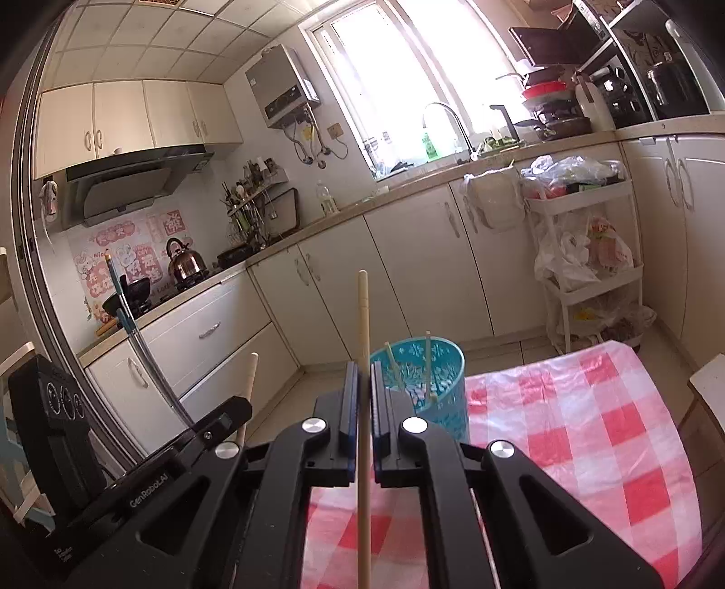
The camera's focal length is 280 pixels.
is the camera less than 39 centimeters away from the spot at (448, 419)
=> Yep.
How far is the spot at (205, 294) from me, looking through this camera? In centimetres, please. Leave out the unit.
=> 116.6
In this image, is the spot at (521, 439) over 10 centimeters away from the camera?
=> Yep.
